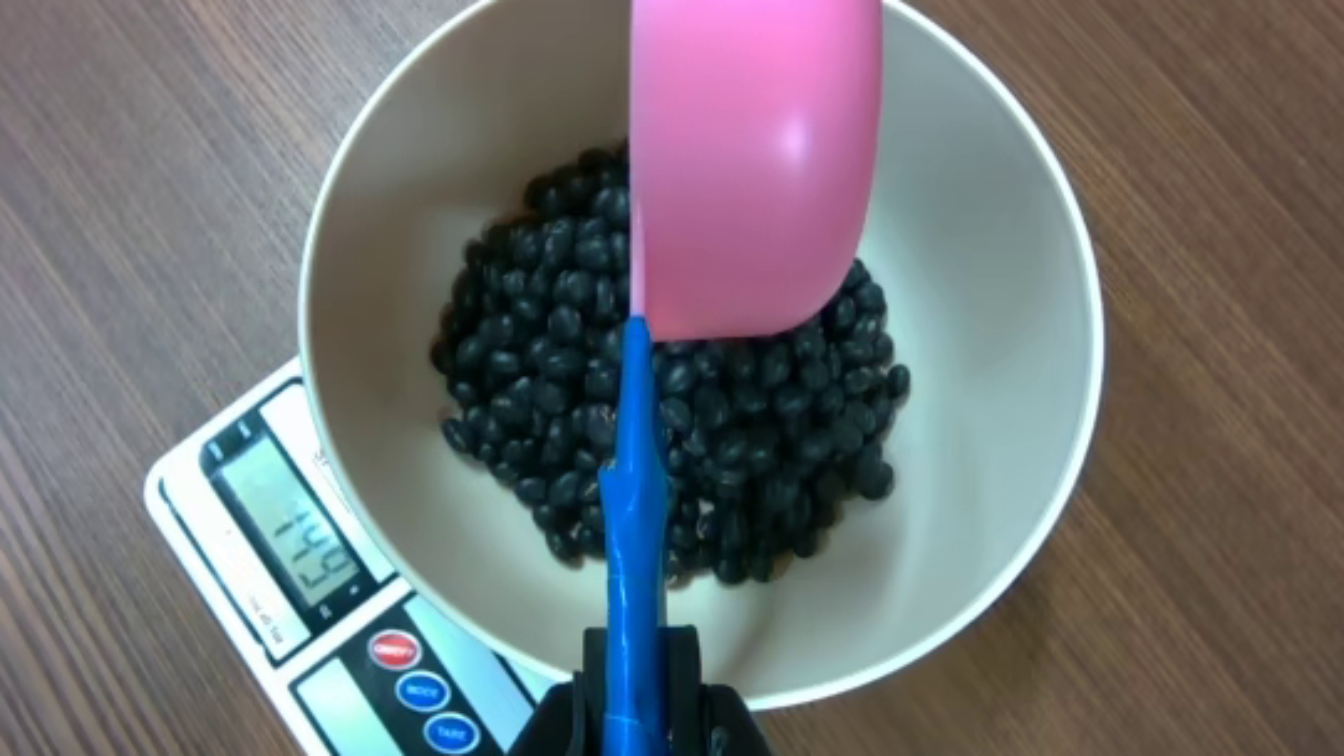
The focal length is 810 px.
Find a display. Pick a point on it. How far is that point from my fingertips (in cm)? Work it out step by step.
Where the fingertips would meet: pixel (644, 725), depth ≈ 9.5 cm
Display: pixel (316, 558), depth ≈ 23.5 cm
Ahead = object depth - fingertip depth = 23.5 - 9.5 = 14.0 cm
Right of the fingertips ≈ -9.6 cm
Down from the fingertips ≈ 0.3 cm
Straight-line distance = √(ahead² + right² + down²) = √(14.0² + (-9.6)² + 0.3²) = 17.0 cm
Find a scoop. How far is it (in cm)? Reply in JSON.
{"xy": [757, 55], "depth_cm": 11.0}
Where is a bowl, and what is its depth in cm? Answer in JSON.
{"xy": [502, 95], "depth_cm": 19.7}
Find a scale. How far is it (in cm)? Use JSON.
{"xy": [402, 702], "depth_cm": 22.7}
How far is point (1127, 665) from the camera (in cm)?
25.6
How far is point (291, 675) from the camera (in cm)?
23.0
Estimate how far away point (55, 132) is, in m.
0.278
